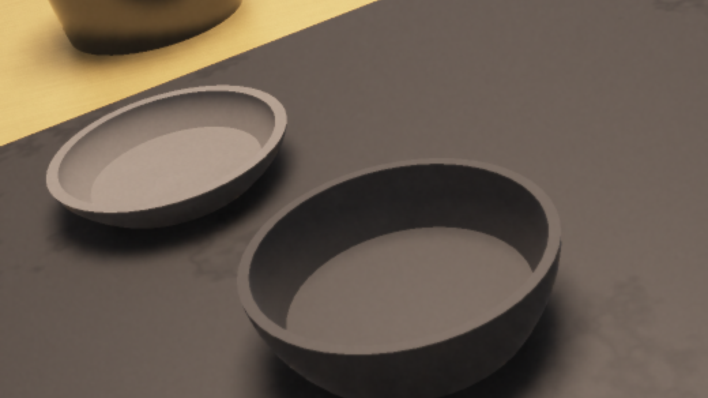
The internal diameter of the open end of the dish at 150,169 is 5 cm.
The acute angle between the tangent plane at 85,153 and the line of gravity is 32 deg.
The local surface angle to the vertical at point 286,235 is 11 deg.
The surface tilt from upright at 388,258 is 90 deg.
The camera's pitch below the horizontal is 31 deg.
